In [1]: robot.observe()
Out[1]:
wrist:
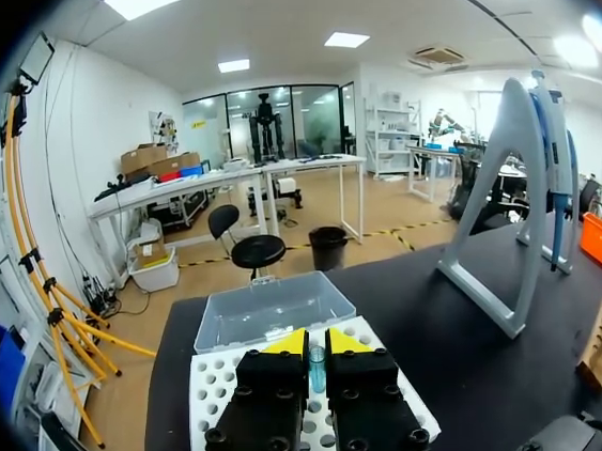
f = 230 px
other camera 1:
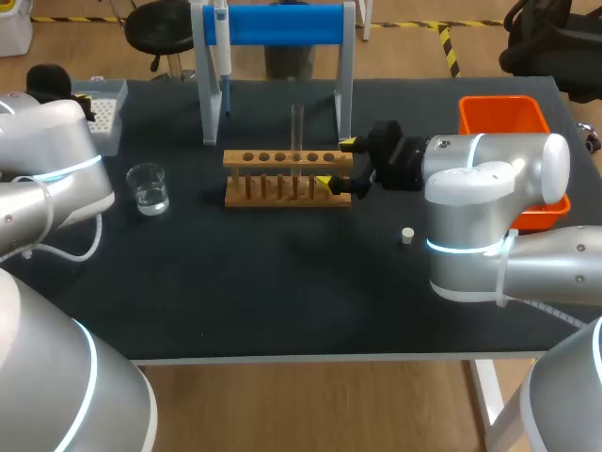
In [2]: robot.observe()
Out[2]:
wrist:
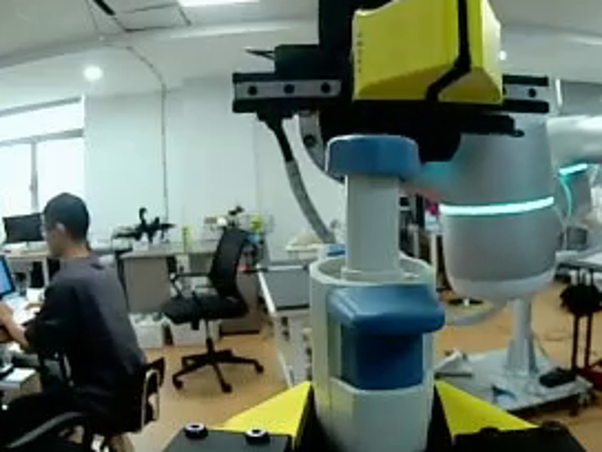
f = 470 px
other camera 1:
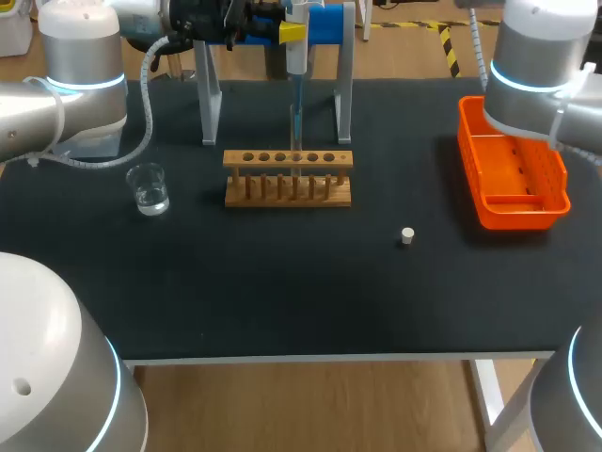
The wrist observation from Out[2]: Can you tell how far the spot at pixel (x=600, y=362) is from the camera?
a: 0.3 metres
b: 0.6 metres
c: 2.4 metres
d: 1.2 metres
c
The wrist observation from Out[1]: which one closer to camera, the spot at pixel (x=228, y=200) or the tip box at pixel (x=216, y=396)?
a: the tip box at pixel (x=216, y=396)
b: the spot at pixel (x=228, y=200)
a
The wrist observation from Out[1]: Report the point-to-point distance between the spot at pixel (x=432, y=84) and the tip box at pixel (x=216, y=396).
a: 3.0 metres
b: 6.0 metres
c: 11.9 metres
b
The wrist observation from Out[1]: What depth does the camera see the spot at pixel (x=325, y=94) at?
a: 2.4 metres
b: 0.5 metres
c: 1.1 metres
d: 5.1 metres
d
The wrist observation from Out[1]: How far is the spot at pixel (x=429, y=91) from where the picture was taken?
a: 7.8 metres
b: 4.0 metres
b
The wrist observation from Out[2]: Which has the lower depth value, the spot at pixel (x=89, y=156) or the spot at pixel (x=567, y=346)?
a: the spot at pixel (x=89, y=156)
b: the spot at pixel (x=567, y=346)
b
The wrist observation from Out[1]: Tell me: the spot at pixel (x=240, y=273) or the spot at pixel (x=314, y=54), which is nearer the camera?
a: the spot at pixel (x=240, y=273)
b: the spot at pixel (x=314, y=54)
a
